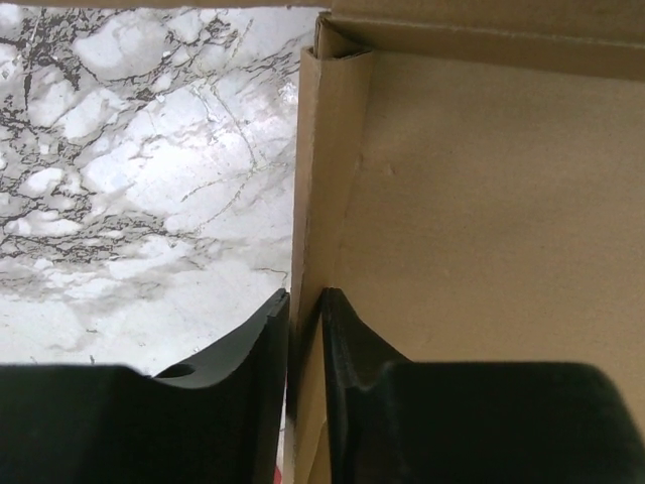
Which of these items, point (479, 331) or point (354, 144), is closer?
point (354, 144)

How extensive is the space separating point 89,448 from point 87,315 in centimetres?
21.1

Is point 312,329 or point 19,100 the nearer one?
point 312,329

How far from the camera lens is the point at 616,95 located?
0.13 metres

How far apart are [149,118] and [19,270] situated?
0.11 metres

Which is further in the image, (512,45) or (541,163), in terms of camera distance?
(541,163)

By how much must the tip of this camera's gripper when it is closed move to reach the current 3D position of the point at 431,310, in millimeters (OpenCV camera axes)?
(54, 9, 26)

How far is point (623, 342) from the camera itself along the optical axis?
0.547 feet

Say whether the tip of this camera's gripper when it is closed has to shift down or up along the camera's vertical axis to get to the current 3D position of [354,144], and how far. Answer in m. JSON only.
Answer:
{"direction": "up", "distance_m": 0.056}

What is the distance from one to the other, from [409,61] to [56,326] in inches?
8.74

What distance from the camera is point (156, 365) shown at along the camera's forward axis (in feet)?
0.71

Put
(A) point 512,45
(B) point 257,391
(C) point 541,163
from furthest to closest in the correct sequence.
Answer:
(C) point 541,163, (A) point 512,45, (B) point 257,391

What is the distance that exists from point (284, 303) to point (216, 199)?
7.3cm

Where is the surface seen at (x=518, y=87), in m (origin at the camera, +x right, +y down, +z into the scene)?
(0.065, -0.054, 0.132)

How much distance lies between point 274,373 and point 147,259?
11.4cm

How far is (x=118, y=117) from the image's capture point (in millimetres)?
170

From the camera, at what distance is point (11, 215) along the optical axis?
0.636 feet

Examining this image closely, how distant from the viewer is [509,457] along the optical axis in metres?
0.03

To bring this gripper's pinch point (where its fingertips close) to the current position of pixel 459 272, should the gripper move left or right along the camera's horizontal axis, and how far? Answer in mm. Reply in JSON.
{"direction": "right", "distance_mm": 63}

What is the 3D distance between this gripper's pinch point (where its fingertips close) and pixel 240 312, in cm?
6.2

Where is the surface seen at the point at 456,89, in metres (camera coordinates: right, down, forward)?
(0.045, -0.055, 0.136)

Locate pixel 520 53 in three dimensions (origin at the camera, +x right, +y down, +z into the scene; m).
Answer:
(0.058, -0.058, 0.117)

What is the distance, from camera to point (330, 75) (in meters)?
0.10

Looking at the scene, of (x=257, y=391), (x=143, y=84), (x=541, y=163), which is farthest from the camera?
(x=143, y=84)

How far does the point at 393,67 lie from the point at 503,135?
0.151 feet

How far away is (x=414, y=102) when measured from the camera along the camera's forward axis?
141 millimetres

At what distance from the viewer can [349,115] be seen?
0.422 feet
